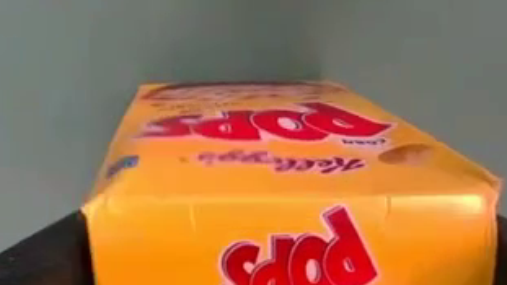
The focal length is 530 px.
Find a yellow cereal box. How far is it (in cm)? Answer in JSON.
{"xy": [290, 220], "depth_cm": 8.0}
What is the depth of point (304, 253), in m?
0.081
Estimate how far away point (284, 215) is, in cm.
8.0
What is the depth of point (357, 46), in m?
0.207
